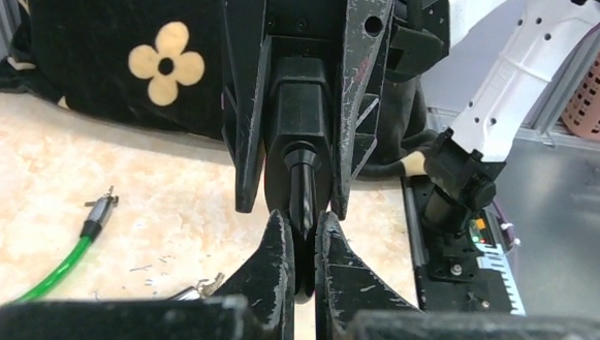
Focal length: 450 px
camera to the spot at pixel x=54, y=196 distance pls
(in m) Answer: 0.584
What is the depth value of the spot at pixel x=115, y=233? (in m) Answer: 0.555
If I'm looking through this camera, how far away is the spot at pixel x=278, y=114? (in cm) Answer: 16.3
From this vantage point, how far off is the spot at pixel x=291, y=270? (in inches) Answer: 3.7
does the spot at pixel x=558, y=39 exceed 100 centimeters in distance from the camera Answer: Nope.
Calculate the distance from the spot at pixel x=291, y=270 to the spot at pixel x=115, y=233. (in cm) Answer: 51.7
